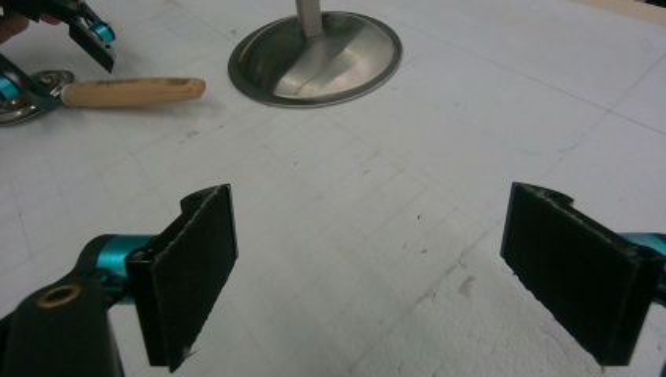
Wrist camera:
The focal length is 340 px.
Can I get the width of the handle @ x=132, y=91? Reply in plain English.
For the handle @ x=132, y=91, the width is 1.9 centimetres.

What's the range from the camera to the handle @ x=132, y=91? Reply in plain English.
The camera sees the handle @ x=132, y=91 at a depth of 24.4 centimetres.

